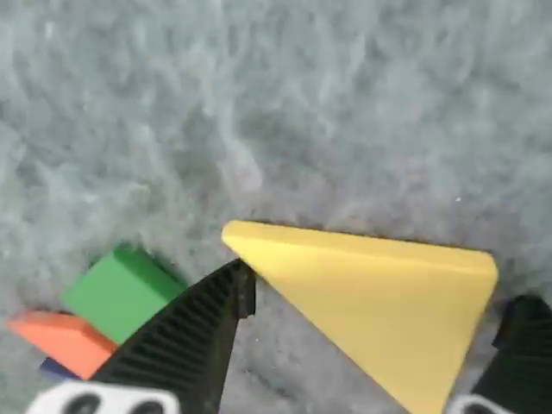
Prompt: How far away does the point at <261, 103> sit from the point where this was shot? Answer in millimetres. Return JSON.
Response: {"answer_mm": 98}

Prompt: Say the depth of the point at <443, 144>. Answer in millimetres. Return JSON.
Response: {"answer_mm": 96}

Prompt: Find the real distance, not the image one, between the point at <327, 314> and the point at <395, 163>. Answer in millimetres. Return JSON.
Response: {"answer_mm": 52}

Prompt: How far away from the viewer does the point at <448, 164> sit? Answer in millimetres. Return JSON.
Response: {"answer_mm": 98}

